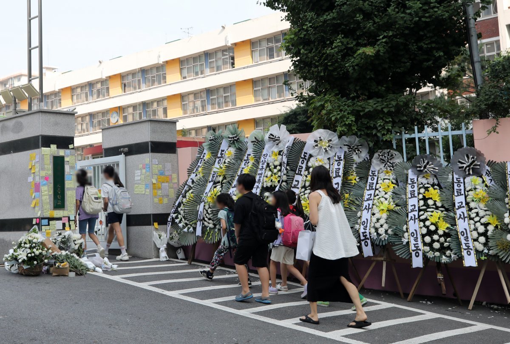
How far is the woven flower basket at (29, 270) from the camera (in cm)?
874.2
